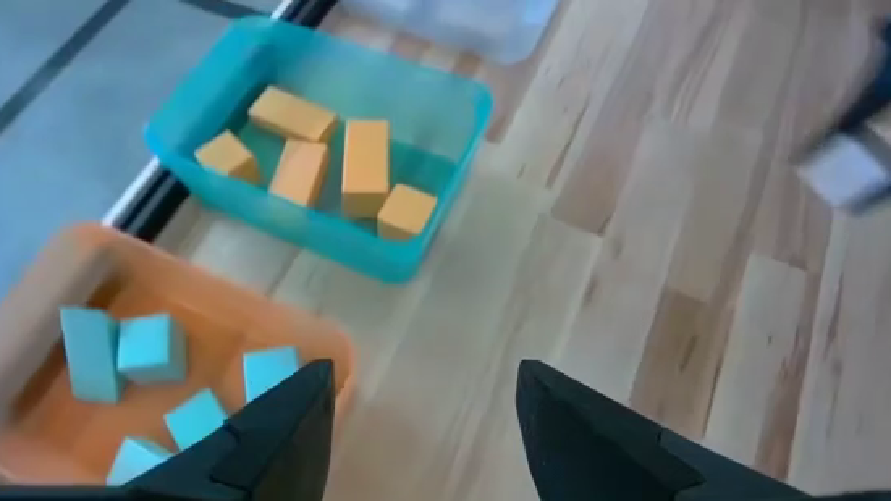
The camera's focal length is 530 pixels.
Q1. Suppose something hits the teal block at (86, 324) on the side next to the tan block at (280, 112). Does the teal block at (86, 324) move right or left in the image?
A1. left

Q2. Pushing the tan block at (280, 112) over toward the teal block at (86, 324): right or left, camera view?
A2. left

